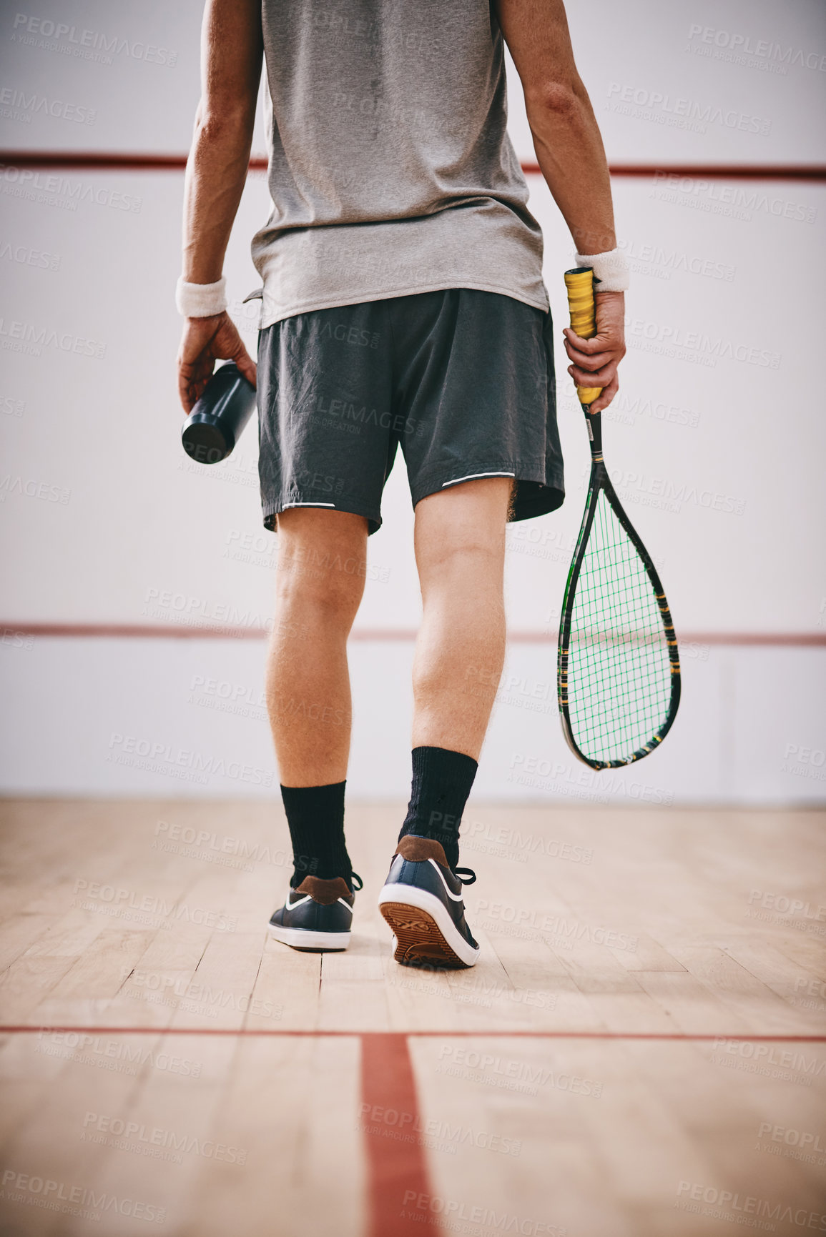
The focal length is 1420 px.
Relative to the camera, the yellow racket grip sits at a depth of 1.9 meters.
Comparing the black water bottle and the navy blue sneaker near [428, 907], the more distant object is the black water bottle.
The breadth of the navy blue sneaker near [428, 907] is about 0.1 meters.
